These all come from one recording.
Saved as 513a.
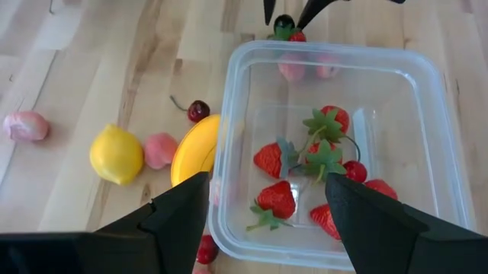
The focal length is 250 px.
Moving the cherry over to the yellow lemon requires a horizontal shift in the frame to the left.
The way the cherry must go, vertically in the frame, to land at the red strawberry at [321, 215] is down.
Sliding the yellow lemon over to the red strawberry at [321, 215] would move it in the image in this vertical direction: down.
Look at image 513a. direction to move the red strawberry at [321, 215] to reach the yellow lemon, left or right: left
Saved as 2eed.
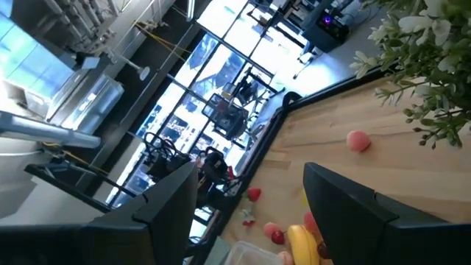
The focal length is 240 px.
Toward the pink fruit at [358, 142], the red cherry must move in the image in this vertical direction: up.
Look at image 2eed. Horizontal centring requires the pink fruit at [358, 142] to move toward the left.
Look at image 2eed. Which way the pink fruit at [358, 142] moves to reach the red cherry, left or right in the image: left.
